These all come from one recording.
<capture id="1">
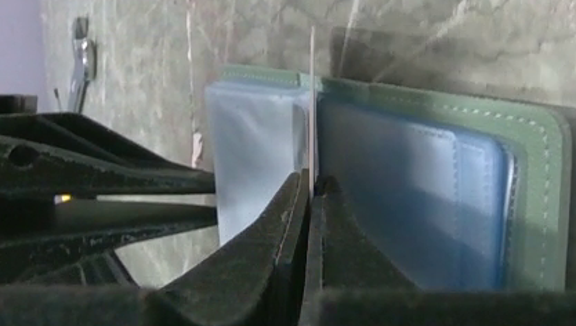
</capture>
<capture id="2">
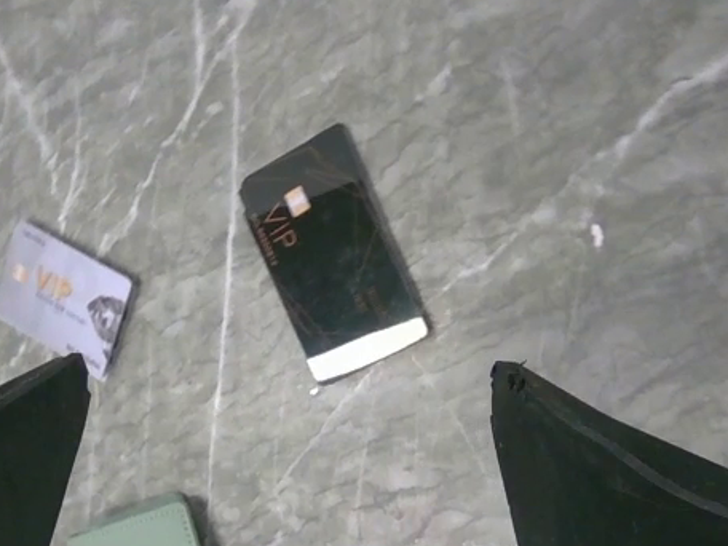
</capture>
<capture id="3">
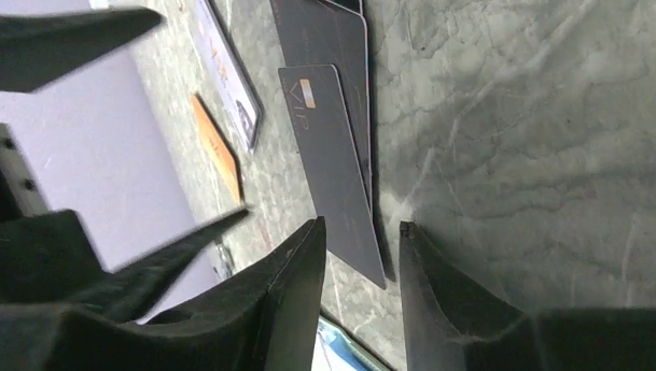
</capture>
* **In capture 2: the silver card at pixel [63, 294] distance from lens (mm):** 348
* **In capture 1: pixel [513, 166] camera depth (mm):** 116
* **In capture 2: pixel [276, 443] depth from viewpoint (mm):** 304
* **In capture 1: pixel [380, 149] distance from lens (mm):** 151
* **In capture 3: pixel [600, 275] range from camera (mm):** 87
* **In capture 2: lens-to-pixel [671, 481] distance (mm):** 84
